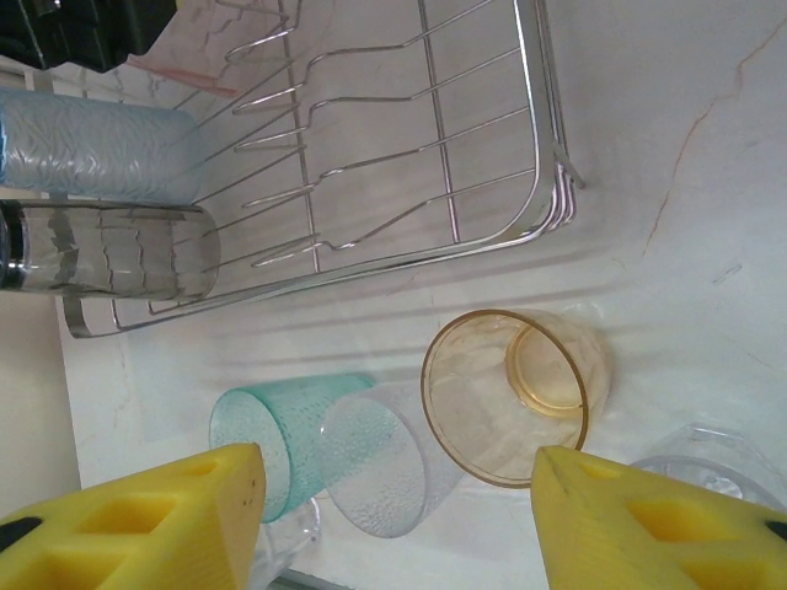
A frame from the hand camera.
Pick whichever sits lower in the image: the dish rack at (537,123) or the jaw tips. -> the jaw tips
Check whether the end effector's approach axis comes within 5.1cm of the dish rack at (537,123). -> no
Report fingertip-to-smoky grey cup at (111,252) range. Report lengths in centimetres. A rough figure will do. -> about 32cm
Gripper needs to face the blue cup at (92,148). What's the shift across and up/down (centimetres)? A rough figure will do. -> 22cm to the left, 1cm up
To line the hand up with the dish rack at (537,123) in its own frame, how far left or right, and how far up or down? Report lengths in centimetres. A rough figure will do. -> 4cm to the right, 5cm up
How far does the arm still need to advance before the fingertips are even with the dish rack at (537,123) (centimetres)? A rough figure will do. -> about 8cm
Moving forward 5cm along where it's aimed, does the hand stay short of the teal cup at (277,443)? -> yes
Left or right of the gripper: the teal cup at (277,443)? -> left
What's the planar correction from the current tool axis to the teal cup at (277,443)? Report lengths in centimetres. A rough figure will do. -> 6cm to the left, 11cm down
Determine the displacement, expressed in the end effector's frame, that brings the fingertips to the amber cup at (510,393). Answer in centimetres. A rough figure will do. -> 6cm to the right, 10cm down, 15cm forward
